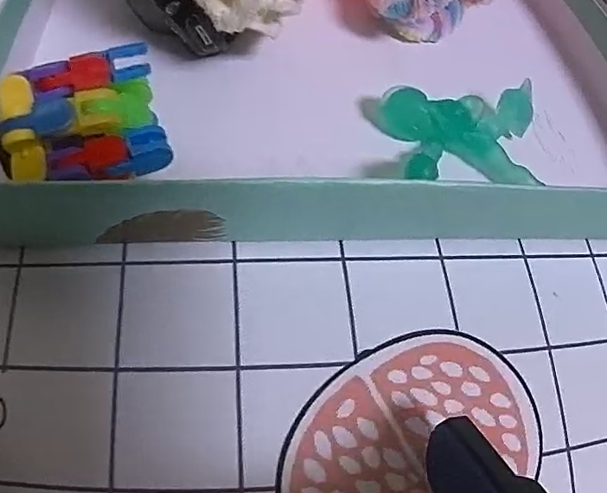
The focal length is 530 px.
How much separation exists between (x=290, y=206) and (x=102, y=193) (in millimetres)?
44

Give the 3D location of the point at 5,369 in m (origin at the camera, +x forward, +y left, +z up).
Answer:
(0.114, 0.073, -0.031)

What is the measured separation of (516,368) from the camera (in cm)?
13.6

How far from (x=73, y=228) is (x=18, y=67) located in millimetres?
76

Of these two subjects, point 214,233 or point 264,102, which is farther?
point 264,102

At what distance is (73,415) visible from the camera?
0.11 meters

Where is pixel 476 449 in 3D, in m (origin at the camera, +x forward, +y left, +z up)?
(0.096, -0.036, -0.039)

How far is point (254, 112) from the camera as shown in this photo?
16.5 cm

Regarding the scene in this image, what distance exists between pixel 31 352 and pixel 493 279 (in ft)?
0.42

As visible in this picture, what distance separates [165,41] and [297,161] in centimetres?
7.2

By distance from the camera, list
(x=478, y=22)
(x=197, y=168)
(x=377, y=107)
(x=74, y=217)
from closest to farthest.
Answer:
(x=74, y=217) → (x=197, y=168) → (x=377, y=107) → (x=478, y=22)

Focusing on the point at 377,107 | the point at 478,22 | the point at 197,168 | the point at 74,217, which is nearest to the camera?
the point at 74,217

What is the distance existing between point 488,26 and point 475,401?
6.43 inches

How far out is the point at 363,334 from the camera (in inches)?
5.29

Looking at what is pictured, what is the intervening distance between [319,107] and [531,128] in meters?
0.08

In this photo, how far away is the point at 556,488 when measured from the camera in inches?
4.71

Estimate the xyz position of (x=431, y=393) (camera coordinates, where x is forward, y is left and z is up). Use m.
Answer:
(0.129, -0.033, -0.036)

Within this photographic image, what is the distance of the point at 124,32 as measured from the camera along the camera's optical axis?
0.18 m

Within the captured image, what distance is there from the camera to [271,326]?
132 millimetres

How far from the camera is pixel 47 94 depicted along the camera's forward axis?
0.12 metres

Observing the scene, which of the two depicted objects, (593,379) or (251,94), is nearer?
(593,379)

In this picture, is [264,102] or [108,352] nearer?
[108,352]

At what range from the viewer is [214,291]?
0.13 m
